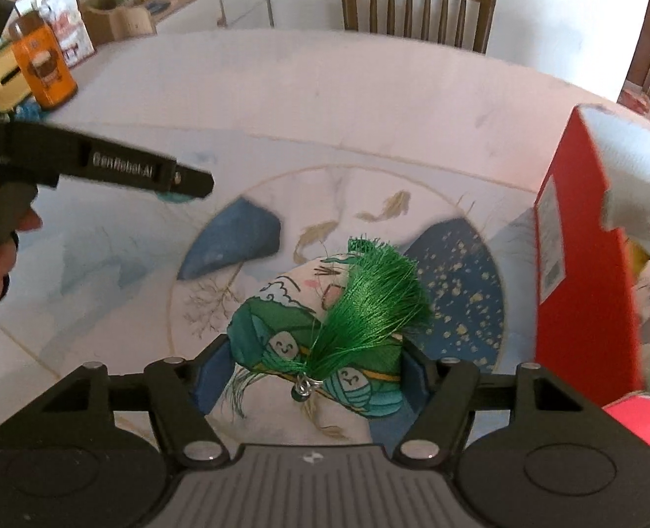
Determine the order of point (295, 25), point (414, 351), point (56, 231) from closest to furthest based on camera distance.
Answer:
point (414, 351) < point (56, 231) < point (295, 25)

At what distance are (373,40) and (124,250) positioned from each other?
0.457m

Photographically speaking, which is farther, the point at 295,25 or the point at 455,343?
the point at 295,25

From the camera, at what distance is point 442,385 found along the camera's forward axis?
8.2 cm

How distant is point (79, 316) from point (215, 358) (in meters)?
0.223

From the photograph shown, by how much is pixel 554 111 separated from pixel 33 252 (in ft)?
2.059

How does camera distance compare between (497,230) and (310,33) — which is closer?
(497,230)

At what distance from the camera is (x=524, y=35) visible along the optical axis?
89.5 centimetres

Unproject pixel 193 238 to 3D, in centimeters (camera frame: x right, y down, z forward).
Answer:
(-10.8, -2.1, 29.2)

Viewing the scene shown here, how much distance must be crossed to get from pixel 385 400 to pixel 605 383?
0.104m

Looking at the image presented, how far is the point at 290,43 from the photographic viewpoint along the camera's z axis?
49.6cm

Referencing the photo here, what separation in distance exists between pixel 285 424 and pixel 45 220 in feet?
1.111

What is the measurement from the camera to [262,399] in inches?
8.55

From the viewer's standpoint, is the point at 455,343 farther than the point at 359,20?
No

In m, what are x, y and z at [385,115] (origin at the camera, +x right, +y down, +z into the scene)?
(0.066, -0.158, 0.370)

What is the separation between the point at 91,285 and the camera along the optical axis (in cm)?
27.1

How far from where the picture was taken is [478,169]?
1.047ft

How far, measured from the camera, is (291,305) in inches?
5.06

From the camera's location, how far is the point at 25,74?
403 millimetres

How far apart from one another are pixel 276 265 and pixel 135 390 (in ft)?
0.639

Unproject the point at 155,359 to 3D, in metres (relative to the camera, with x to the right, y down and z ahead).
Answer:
(-0.118, 0.068, 0.233)

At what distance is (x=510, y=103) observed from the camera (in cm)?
38.2

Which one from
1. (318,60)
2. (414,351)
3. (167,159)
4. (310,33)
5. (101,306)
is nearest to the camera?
(414,351)
